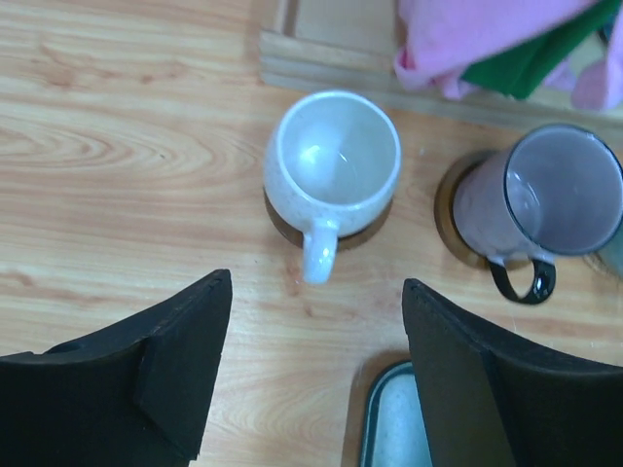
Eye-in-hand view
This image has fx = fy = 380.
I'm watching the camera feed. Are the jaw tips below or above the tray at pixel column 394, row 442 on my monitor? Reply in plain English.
The jaw tips appear above the tray at pixel column 394, row 442 in the photo.
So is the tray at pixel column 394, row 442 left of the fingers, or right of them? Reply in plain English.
It's right for the tray at pixel column 394, row 442.
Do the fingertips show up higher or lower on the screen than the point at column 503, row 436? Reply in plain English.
In the image, the fingertips appear higher than the point at column 503, row 436.
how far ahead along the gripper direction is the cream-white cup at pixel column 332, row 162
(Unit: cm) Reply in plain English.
About 17.1 cm along the axis.
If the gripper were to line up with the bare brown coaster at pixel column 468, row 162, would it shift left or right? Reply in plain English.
Easy: right.
